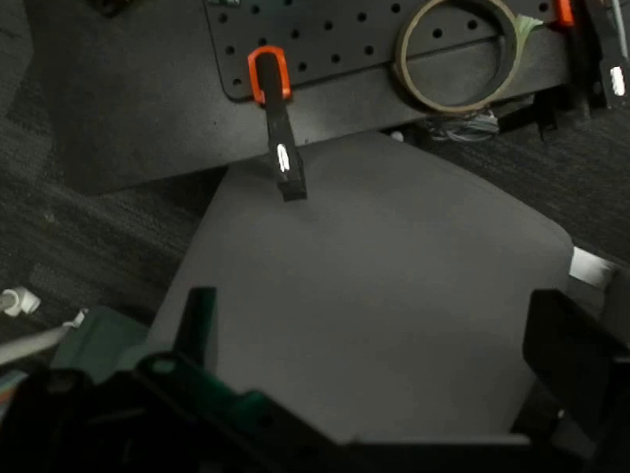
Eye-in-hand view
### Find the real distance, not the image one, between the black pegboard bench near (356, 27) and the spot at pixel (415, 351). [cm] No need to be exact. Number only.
42

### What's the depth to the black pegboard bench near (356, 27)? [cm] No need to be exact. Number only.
47

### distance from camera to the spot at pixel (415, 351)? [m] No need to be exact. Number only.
0.73

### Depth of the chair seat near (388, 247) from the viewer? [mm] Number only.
725

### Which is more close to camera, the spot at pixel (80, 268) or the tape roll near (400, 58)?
tape roll near (400, 58)

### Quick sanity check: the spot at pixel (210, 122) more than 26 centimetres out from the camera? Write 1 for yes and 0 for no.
1

